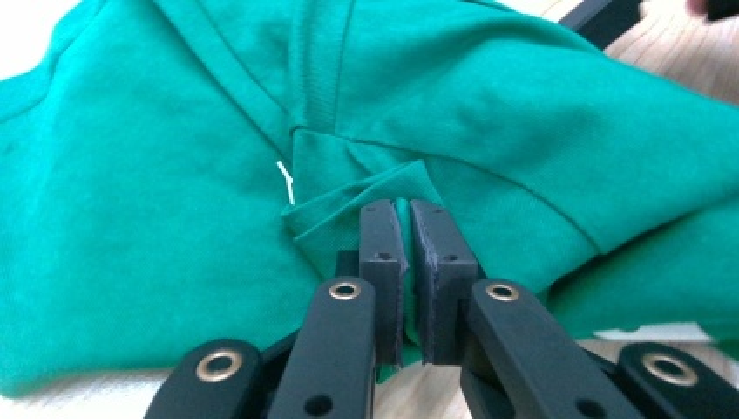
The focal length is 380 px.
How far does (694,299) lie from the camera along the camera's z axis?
3.92 inches

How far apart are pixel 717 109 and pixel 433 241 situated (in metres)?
0.101

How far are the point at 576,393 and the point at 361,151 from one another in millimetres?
111

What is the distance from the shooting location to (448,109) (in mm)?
135

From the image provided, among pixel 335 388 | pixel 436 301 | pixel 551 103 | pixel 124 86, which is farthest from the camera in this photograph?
pixel 124 86

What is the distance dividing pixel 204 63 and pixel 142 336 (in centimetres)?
11.5

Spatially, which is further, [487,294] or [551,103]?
[551,103]

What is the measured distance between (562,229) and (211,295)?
11.3 cm

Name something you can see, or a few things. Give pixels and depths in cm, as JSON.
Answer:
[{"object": "green garment", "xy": [488, 112], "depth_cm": 12.6}]

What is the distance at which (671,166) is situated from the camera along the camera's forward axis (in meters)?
0.106

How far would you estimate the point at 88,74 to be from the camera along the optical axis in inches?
6.37

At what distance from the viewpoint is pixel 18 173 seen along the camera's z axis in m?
0.151

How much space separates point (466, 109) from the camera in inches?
5.16

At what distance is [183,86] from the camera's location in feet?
0.540

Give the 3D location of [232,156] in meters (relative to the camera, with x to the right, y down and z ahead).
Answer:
(-0.058, -0.023, 0.159)

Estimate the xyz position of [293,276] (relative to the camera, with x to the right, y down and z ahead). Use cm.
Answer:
(-2.7, 2.3, 13.3)

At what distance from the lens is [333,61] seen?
154mm

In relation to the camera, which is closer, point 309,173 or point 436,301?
point 436,301
